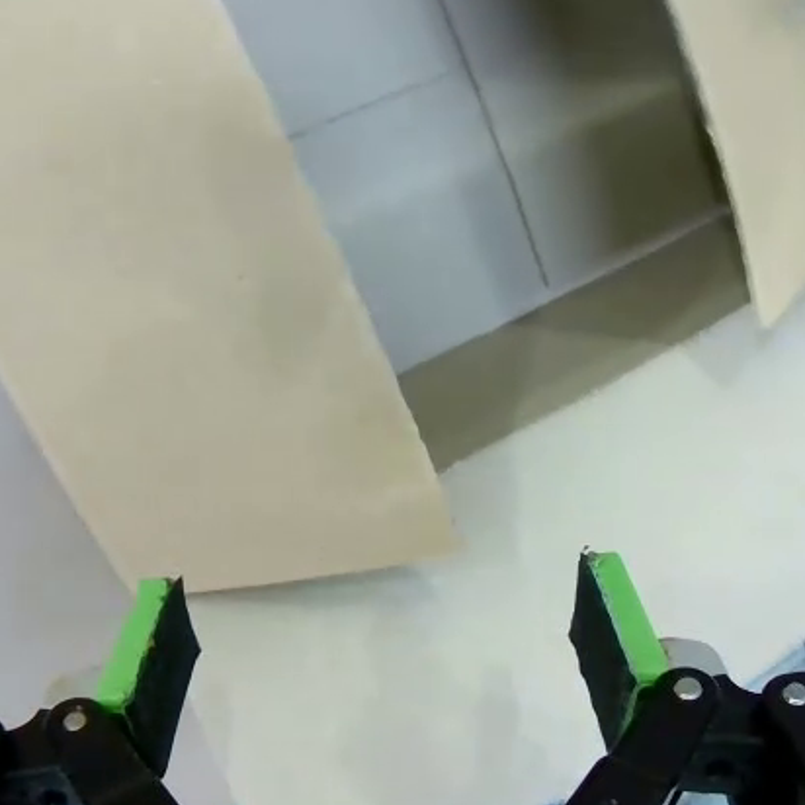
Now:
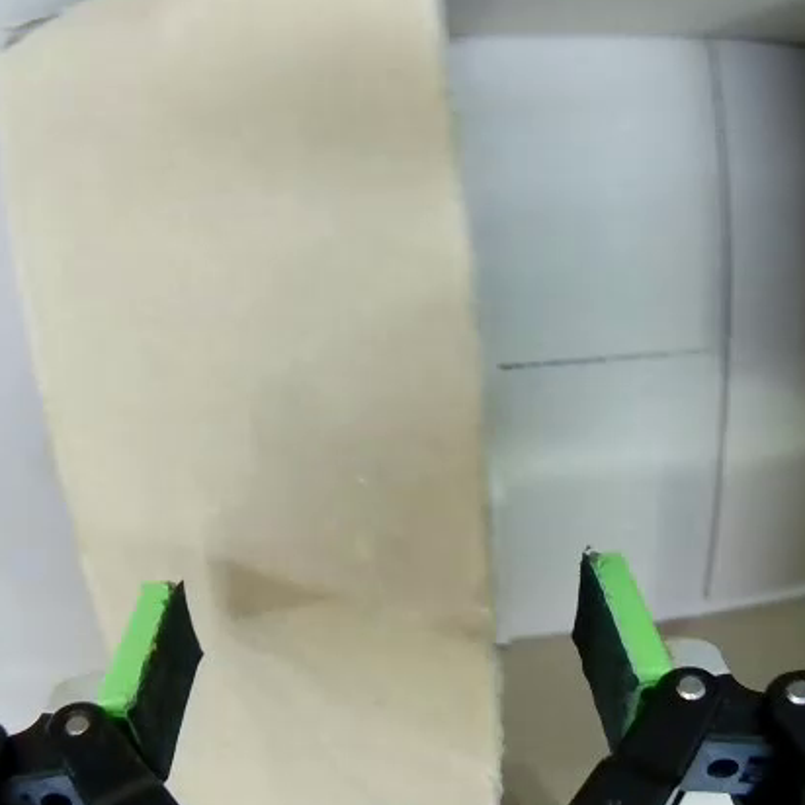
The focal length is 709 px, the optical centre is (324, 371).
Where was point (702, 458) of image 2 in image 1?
[486, 158]
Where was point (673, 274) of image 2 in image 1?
[398, 23]
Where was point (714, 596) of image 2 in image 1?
[553, 282]
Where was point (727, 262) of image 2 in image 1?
[439, 1]
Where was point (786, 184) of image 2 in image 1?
out of view
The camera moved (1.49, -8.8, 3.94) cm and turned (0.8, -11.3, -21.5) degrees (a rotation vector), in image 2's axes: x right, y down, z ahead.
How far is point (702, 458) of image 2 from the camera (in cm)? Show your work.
Same point in image 1: (486, 158)
Lens distortion: too large to triangulate
Estimated depth: about 26.8 cm
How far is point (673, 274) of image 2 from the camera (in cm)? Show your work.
Same point in image 1: (398, 23)
Lens distortion: too large to triangulate
Estimated depth: about 25.3 cm
